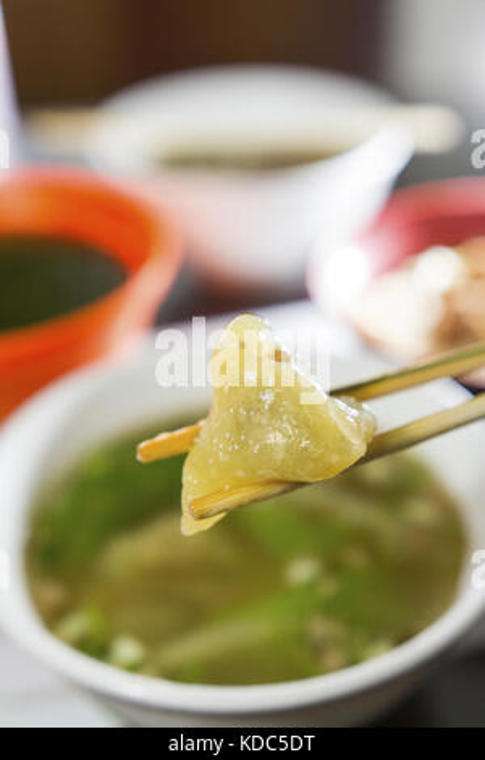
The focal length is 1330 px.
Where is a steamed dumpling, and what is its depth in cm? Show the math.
Position in the image: (267, 422)
Endpoints: (183, 479), (320, 387)
Span in the image = sqrt((320 - 183)**2 + (479 - 387)**2) = 165 px
True span ~ 3.6 cm
Depth = focal length * true span / span in the image = 1330 * 3.6 / 165 = 29.0 cm
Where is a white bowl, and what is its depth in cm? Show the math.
Position in the image: (253, 201)
Endpoints: (94, 130), (385, 194)
Span in the image = sqrt((385 - 94)**2 + (194 - 130)**2) = 298 px
True span ~ 10.8 cm
Depth = focal length * true span / span in the image = 1330 * 10.8 / 298 = 48.2 cm
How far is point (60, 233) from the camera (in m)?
0.47
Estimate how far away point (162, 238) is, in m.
0.43
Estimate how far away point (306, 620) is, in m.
0.35
